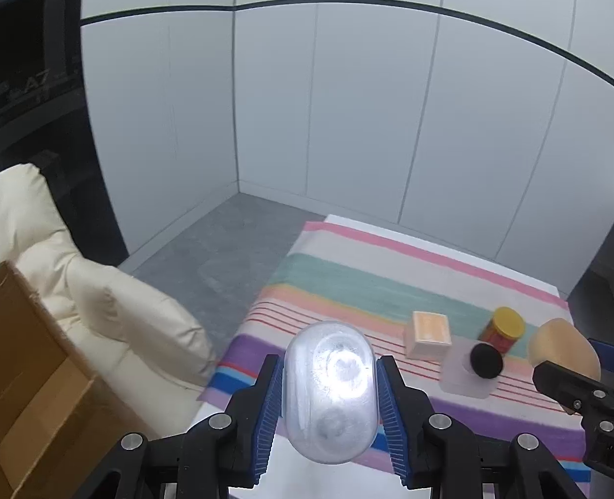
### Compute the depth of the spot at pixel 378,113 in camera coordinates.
The spot at pixel 378,113 sits about 1077 mm away.

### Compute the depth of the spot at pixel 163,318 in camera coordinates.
The spot at pixel 163,318 sits about 339 mm away.

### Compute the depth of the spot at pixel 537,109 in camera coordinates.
The spot at pixel 537,109 sits about 742 mm away.

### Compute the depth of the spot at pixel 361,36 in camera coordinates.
The spot at pixel 361,36 sits about 923 mm away.

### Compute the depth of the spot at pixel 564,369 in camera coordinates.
The spot at pixel 564,369 sits about 105 mm away.

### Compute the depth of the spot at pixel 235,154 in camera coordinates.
The spot at pixel 235,154 sits about 1524 mm away.

